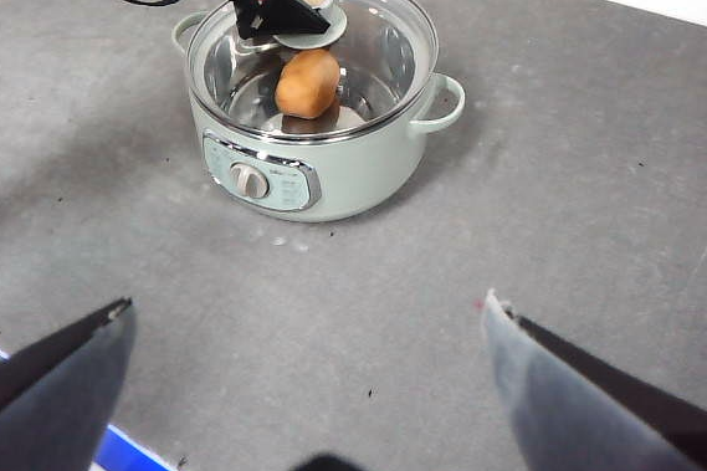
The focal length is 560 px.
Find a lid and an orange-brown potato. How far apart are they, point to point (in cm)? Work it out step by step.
Lid: pixel (385, 51), depth ≈ 58.3 cm
Orange-brown potato: pixel (311, 75), depth ≈ 56.5 cm
Difference in the image plane ≈ 8.2 cm
Depth difference = 58.3 - 56.5 = 1.8 cm
Distance = √(difference in the image plane² + depth difference²) = √(8.2² + 1.8²) = 8.4 cm
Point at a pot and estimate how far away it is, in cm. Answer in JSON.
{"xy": [327, 168], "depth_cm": 49.2}
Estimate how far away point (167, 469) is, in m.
0.45
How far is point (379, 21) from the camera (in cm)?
57.0
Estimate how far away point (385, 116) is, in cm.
48.1
